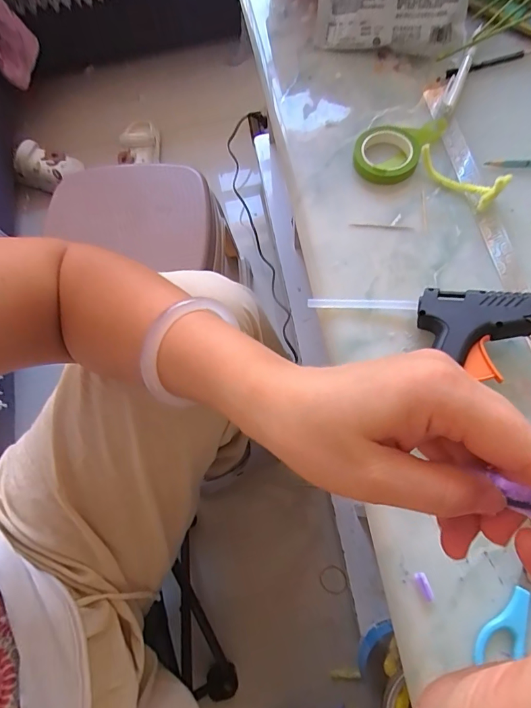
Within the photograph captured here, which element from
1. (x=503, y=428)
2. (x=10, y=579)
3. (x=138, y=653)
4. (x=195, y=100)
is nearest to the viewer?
(x=503, y=428)

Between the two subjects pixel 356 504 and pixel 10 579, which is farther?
pixel 356 504

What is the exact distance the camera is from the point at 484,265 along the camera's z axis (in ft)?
1.182

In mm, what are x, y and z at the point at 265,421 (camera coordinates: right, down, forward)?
(0, 30, 174)

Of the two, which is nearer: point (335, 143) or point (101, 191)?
point (335, 143)

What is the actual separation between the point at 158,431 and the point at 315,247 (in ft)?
0.726

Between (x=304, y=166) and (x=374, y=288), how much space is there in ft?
0.520

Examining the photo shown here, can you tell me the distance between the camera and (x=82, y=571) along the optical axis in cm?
38.0

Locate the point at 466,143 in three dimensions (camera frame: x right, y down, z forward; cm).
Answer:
(20.3, -21.0, 40.4)

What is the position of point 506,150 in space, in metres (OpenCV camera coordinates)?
(0.241, -0.201, 0.397)

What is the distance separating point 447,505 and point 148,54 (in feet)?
4.772

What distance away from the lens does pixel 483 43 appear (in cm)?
43.8

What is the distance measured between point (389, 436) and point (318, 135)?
0.387 metres

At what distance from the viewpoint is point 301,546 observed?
3.891ft

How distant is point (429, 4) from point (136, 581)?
671 mm

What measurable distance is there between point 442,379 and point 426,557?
0.615 feet

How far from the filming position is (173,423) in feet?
1.160

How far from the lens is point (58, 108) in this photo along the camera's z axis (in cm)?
105.4

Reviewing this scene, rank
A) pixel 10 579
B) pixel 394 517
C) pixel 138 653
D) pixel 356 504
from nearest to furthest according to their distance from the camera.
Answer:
pixel 394 517 → pixel 10 579 → pixel 138 653 → pixel 356 504

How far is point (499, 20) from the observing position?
0.443 metres

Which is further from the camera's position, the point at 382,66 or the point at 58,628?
the point at 382,66

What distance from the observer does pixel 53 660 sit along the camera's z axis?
1.062 feet

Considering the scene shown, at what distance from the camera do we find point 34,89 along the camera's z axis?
1.062 m
